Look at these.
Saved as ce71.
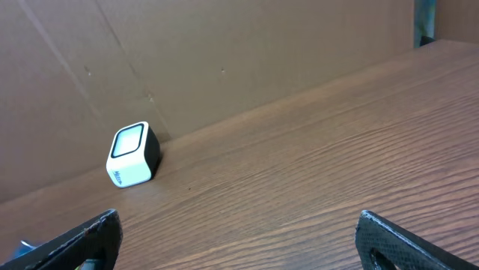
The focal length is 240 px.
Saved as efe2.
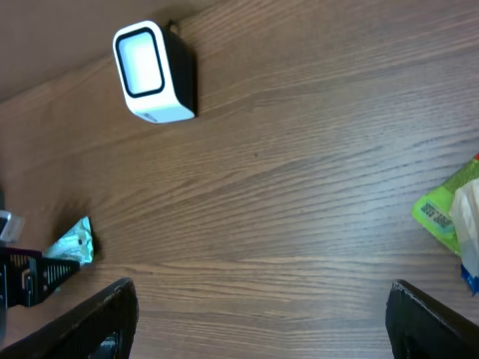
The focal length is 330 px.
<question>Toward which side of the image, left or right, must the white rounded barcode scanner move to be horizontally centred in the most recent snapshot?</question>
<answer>right</answer>
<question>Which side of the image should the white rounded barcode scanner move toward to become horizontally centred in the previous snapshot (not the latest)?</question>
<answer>right</answer>
